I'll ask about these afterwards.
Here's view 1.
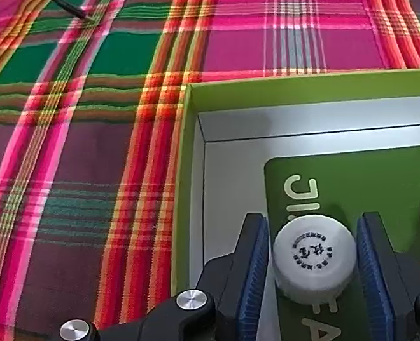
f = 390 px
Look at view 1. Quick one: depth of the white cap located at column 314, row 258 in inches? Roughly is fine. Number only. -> 5
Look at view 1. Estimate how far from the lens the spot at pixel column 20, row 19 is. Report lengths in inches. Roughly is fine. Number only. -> 10
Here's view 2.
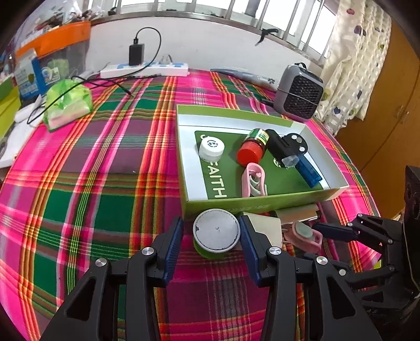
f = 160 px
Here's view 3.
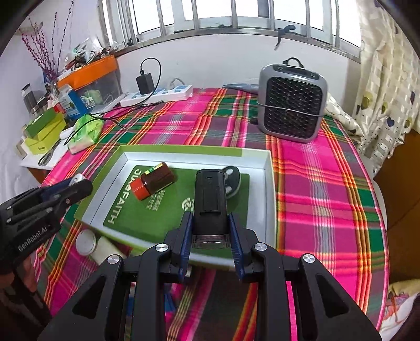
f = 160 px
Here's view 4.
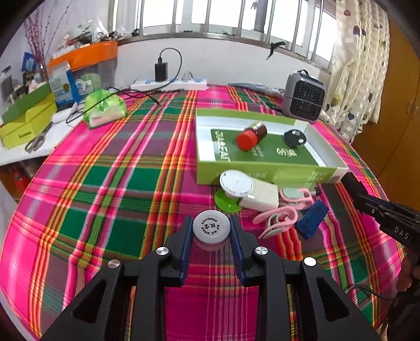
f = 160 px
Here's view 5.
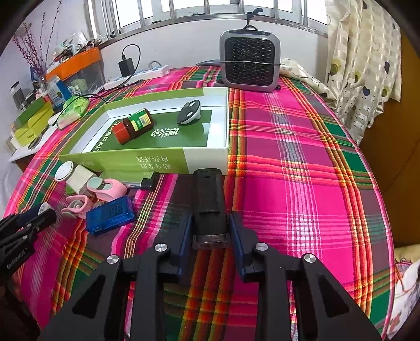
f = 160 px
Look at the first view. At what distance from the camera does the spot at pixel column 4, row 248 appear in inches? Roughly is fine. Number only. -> 6
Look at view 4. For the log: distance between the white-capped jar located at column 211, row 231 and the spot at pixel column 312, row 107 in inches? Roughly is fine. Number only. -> 16
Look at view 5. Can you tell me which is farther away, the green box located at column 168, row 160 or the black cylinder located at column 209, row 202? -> green box
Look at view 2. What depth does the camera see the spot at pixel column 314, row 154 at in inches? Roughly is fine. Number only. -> 10
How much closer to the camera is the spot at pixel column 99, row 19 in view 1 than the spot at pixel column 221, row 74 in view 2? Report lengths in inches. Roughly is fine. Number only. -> 8
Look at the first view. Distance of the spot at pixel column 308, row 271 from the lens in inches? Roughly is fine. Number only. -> 5
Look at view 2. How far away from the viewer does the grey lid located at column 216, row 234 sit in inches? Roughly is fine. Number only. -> 4
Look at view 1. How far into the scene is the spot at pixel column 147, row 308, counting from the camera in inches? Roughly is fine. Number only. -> 5
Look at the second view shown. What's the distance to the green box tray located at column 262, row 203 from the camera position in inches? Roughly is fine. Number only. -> 5
